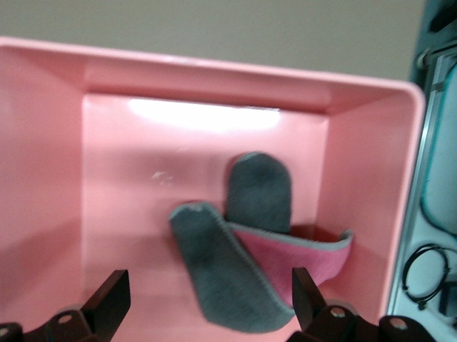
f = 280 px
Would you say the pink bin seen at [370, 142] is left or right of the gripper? Right
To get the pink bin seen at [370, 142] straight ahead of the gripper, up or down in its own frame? Up
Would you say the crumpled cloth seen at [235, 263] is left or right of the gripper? Right
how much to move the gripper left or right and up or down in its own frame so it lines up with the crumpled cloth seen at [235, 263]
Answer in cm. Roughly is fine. 2 centimeters to the right, then 3 centimeters down
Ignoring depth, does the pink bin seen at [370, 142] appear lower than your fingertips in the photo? No
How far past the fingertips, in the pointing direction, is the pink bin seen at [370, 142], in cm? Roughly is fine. 5 centimeters
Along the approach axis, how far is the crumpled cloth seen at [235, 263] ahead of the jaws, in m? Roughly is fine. 0.08 meters
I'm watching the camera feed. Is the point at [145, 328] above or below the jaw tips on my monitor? Below
